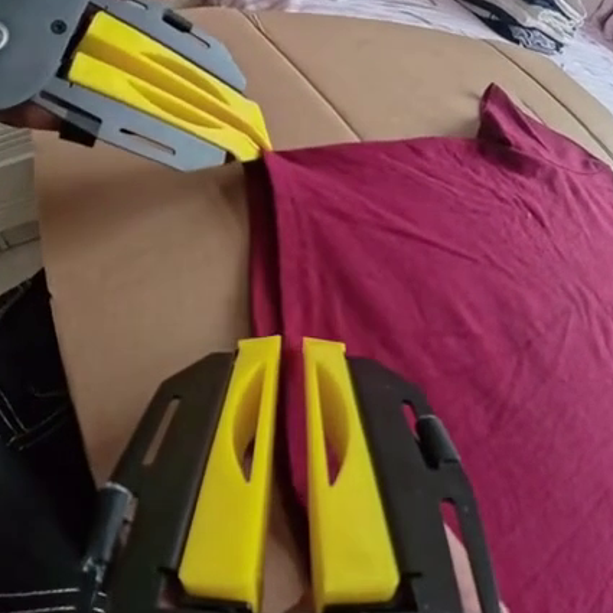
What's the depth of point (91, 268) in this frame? 10.5 in
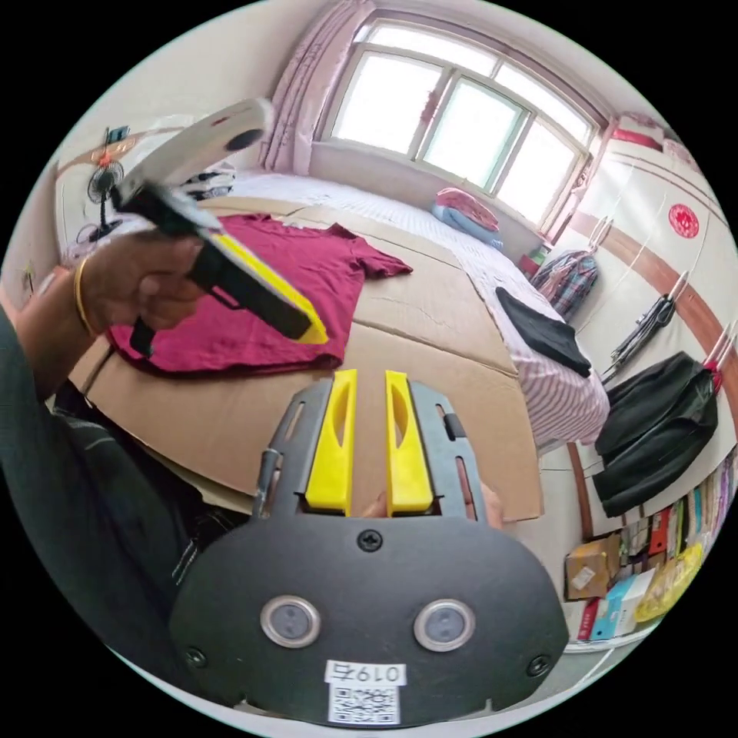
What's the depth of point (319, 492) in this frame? 2.4 in
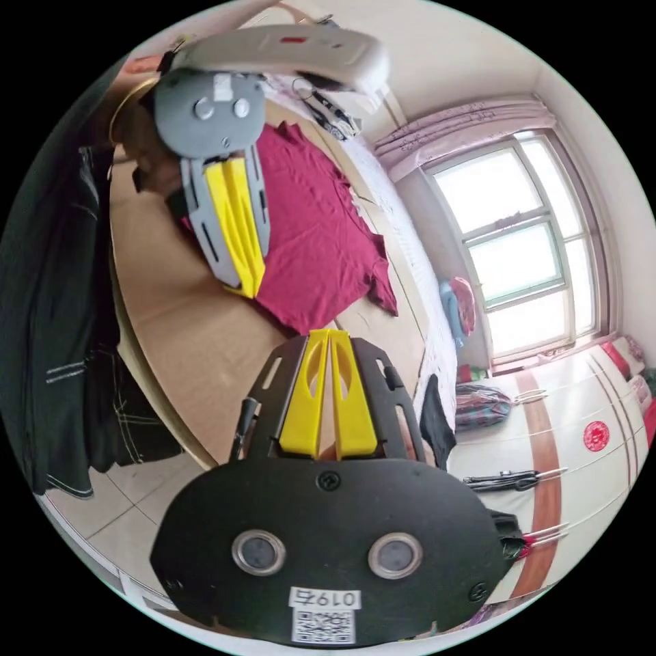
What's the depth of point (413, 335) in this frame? 32.2 in
